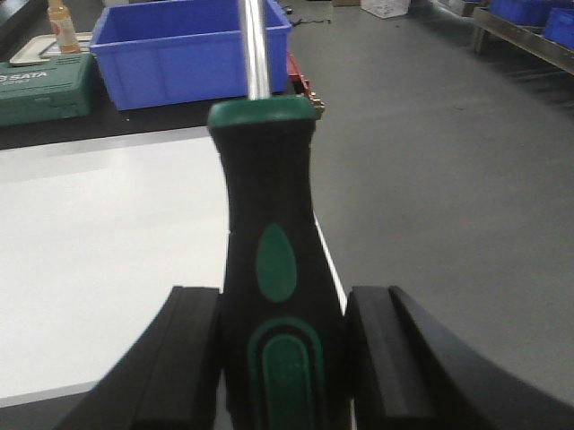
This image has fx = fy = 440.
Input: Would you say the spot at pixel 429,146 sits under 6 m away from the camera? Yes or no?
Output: Yes
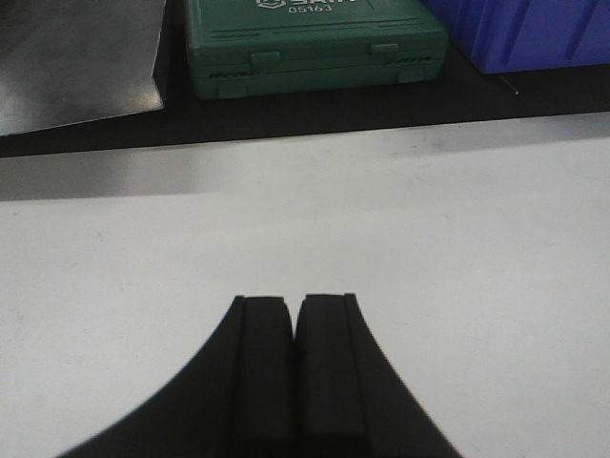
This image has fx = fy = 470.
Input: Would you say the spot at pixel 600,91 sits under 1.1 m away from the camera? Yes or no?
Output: Yes
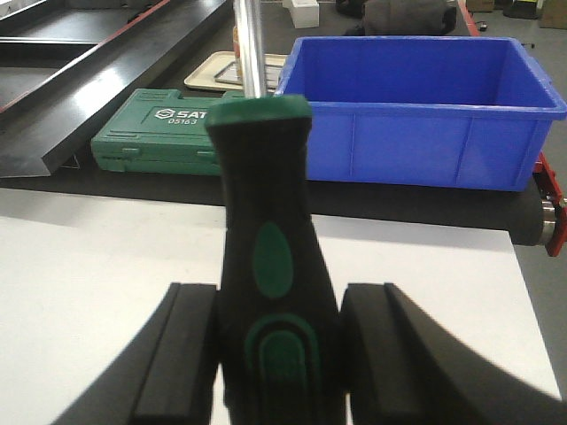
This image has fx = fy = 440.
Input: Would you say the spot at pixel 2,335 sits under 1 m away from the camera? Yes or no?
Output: Yes
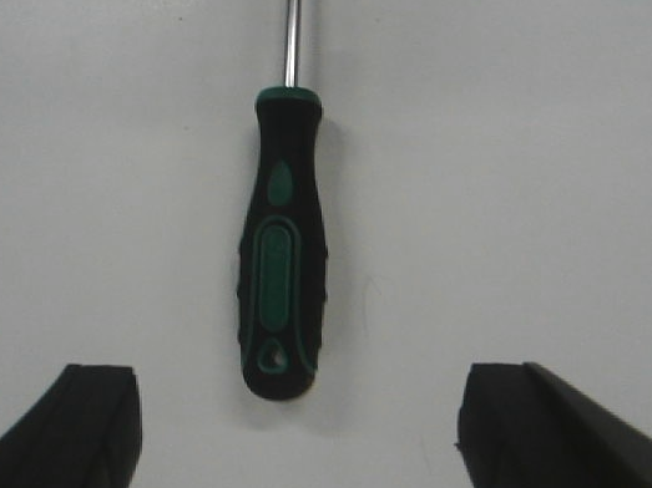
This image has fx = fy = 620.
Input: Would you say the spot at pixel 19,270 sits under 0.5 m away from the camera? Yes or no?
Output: Yes
